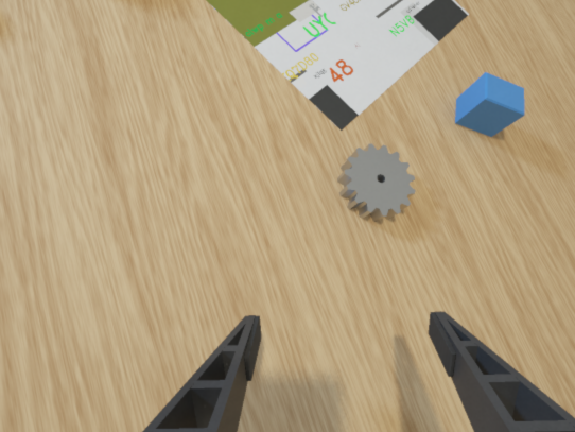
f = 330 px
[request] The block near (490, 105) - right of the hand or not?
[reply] Yes.
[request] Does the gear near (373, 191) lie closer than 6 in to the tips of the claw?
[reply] Yes.
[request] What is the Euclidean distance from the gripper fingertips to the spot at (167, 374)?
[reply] 3.9 in.
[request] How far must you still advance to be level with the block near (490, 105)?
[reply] 5.5 in.
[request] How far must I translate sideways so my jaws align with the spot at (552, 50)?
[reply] Right: 9.4 in.
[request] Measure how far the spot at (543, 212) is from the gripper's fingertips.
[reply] 8.8 in.
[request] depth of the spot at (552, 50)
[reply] 13.9 in.
